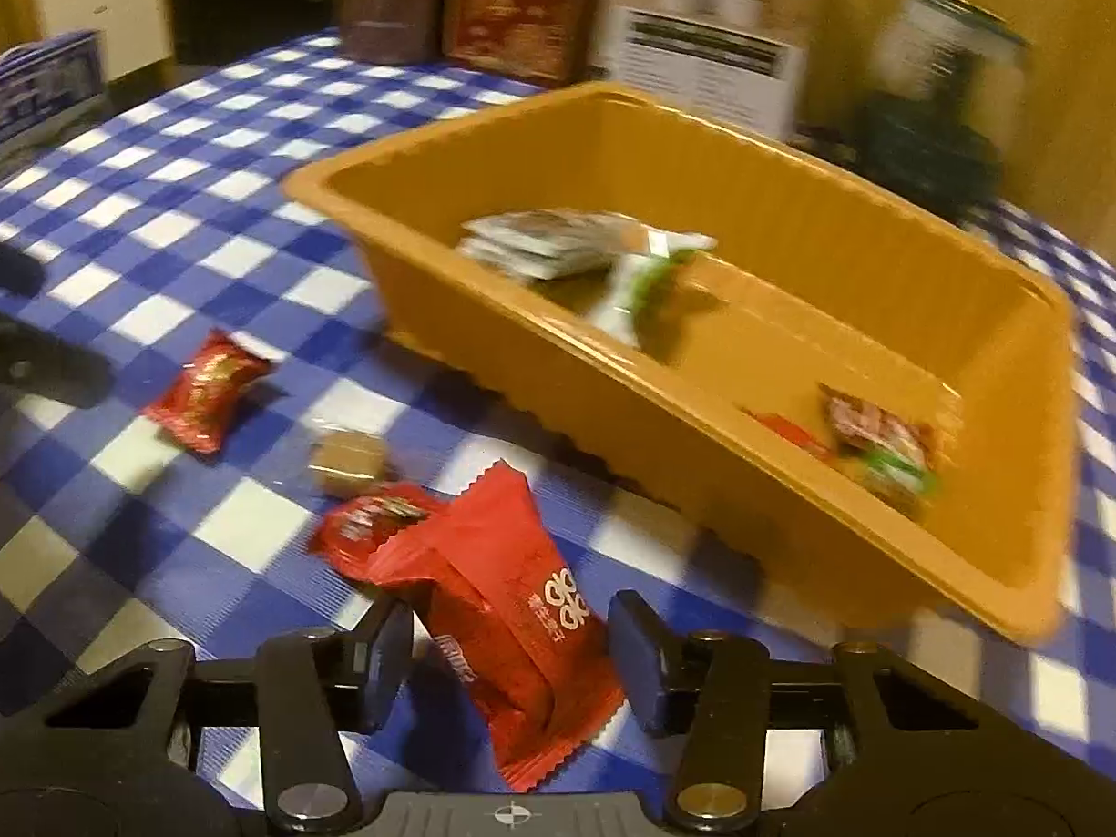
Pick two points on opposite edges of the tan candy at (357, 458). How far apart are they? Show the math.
Actual span ≈ 2.6 cm
Endpoints: (310, 471), (389, 451)
Apparent span = √((389 - 310)² + (471 - 451)²) = 81 px
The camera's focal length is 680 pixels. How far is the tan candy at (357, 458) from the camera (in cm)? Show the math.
Distance = focal length × actual span / apparent span = 680 × 2.6 / 81 = 21.8 cm
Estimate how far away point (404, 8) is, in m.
0.479
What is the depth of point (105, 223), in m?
0.311
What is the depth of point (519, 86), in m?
0.494
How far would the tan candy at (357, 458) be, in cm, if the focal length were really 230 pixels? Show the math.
Distance = focal length × actual span / apparent span = 230 × 2.6 / 81 = 7.4 cm
